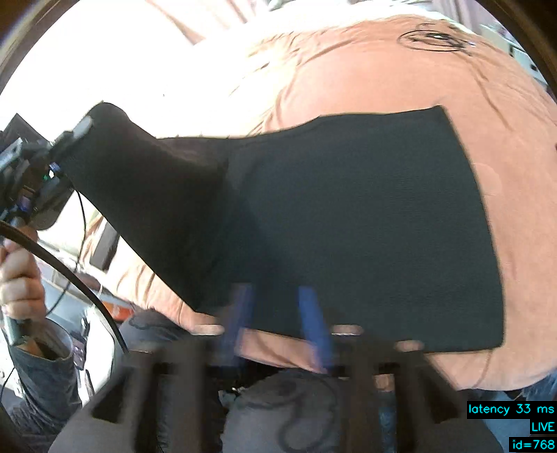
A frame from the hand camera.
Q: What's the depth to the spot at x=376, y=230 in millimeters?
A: 157 mm
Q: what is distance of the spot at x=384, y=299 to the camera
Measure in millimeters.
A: 139 mm
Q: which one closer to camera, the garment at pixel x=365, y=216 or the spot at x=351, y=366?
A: the spot at x=351, y=366
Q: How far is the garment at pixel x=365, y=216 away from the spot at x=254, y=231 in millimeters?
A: 107 mm
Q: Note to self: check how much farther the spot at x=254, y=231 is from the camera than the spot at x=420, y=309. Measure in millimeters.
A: 92 mm
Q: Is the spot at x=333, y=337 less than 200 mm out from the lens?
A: yes
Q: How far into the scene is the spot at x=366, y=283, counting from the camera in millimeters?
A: 150 mm
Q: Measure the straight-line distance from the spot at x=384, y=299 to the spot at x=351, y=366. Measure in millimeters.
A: 95 mm
